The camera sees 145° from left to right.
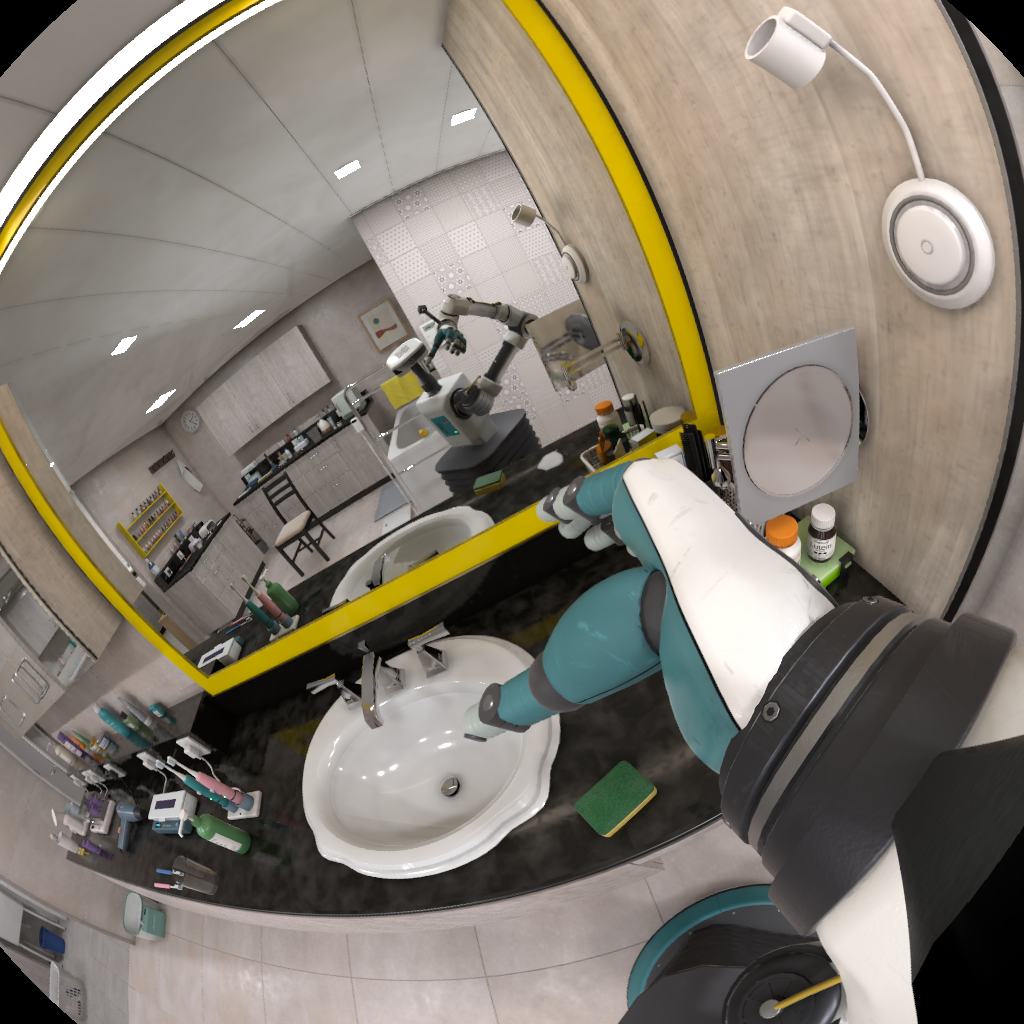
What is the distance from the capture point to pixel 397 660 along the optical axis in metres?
0.817

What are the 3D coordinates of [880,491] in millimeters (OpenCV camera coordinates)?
(524, -29, 407)

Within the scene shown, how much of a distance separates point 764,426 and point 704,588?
0.358 meters

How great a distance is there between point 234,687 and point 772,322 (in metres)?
1.416

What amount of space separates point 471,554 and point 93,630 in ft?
3.244

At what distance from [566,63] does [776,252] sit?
0.486 m

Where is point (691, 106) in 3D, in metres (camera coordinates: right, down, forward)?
(0.242, -0.547, 0.308)

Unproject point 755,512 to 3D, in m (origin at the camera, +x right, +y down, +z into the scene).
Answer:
(0.279, 0.001, 0.407)

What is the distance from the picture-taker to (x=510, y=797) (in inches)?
19.06

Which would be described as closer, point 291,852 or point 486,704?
point 486,704

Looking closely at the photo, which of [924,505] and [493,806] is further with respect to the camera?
[493,806]

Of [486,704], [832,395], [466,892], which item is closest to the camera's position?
[486,704]

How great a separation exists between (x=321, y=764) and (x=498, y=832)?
0.431 metres

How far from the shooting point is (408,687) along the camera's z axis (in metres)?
0.747

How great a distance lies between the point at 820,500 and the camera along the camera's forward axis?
1.845 feet

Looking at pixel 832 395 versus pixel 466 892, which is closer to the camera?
pixel 832 395

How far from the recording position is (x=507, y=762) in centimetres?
66.2

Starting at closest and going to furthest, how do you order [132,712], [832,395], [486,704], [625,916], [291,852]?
[486,704], [832,395], [291,852], [625,916], [132,712]

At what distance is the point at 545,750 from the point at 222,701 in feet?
3.131

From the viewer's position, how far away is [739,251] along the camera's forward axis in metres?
0.445

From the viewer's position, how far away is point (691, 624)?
0.248 ft

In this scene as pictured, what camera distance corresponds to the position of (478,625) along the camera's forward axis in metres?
0.837

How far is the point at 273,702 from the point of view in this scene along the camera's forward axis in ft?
2.929
